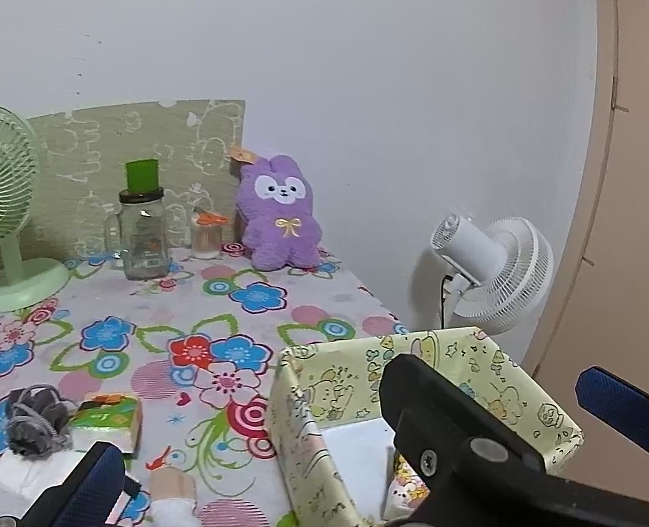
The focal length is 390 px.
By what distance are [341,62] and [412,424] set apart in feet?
2.502

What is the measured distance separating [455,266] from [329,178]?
0.323 meters

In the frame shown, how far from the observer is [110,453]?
88mm

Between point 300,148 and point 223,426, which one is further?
point 300,148

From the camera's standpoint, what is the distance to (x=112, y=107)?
567 mm

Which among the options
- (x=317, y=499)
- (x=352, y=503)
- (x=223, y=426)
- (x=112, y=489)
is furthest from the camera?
(x=223, y=426)

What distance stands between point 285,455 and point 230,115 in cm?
60.3

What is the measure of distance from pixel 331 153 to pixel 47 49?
23.13 inches

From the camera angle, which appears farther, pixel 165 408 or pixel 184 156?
pixel 184 156

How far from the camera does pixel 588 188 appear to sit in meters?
1.013

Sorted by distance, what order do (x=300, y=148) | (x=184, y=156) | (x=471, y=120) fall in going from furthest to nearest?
(x=471, y=120)
(x=300, y=148)
(x=184, y=156)

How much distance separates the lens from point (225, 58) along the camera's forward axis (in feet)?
2.018

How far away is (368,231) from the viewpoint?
2.861 ft

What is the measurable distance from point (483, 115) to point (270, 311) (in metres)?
0.742

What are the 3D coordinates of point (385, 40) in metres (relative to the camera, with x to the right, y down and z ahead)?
(0.138, -0.476, 0.709)

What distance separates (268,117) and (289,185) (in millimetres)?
148

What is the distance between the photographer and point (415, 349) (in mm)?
314

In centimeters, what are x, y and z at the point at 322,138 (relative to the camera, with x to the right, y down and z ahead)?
(-0.1, -25.3, 74.8)

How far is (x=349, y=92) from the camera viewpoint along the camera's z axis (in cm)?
72.8

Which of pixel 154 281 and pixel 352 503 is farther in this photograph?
pixel 154 281

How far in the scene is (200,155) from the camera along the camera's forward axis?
0.669m

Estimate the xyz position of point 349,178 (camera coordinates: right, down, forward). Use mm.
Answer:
(55, -180, 803)

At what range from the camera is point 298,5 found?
620 millimetres
